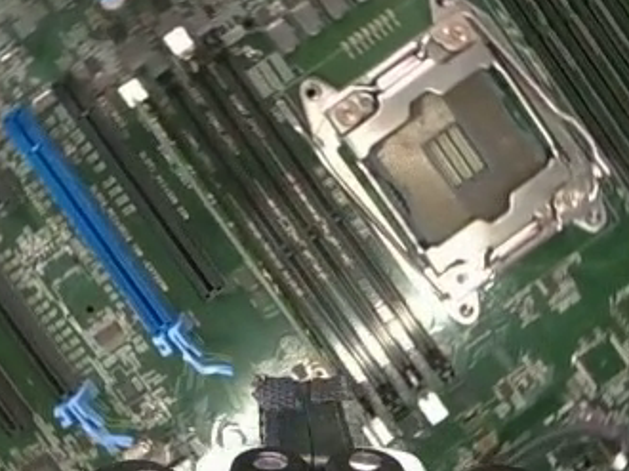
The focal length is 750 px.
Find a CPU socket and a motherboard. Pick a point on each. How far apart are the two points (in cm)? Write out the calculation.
CPU socket: pixel (466, 163), depth ~ 26.5 cm
Motherboard: pixel (347, 115), depth ~ 26.0 cm
Offset across the image ~ 4.6 cm
Depth offset = 26.5 - 26.0 = 0.5 cm
Total distance = sqrt(offset across the image**2 + depth offset**2) = sqrt(4.6**2 + 0.5**2) = 4.6 cm
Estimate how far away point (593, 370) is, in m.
0.270
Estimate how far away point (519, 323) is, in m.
0.269
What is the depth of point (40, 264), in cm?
26.3
